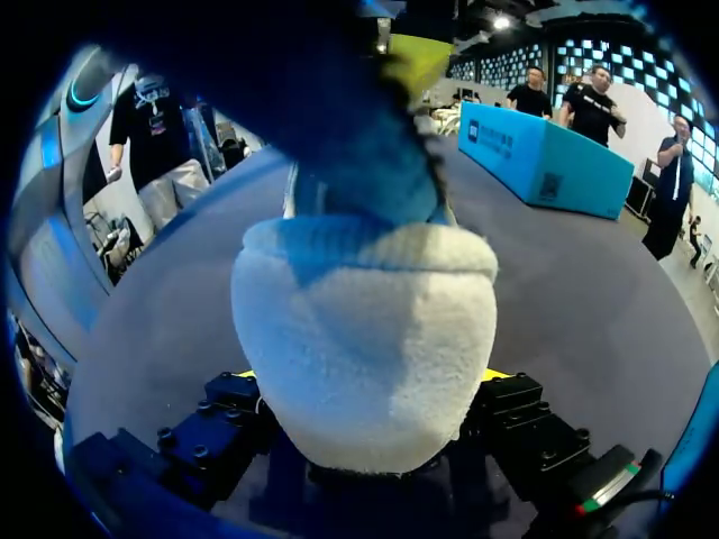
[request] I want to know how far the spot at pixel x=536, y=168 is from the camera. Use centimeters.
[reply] 26.5 cm
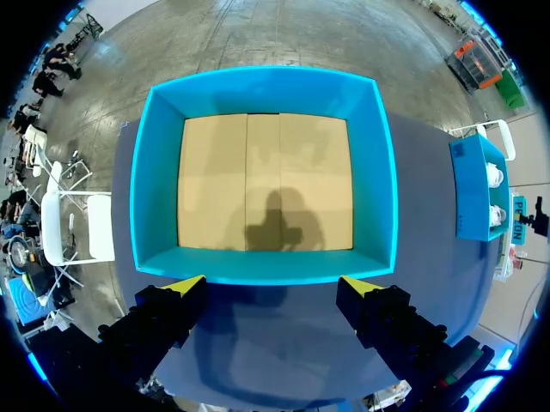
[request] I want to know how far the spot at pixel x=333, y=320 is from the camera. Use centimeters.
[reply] 34.4 cm
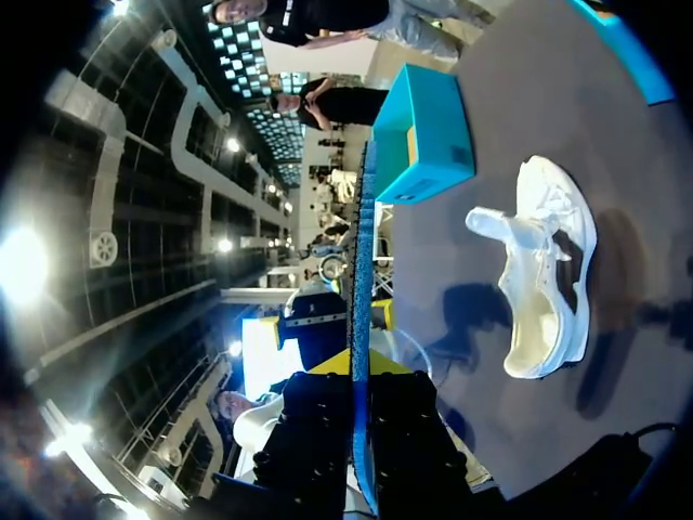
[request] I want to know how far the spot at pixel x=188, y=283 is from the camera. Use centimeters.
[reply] 439.0 cm
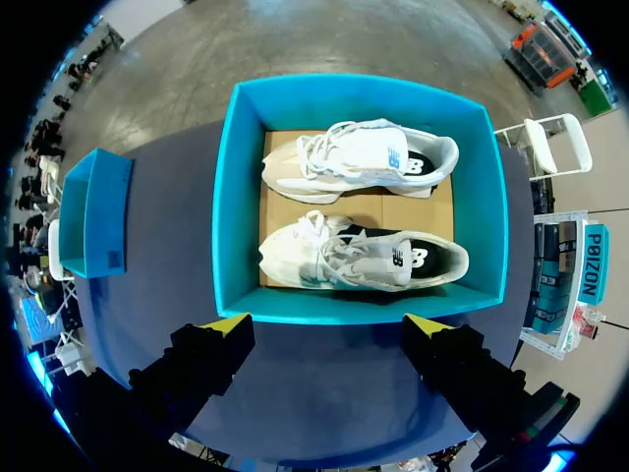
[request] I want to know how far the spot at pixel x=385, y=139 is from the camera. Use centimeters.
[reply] 22.5 cm
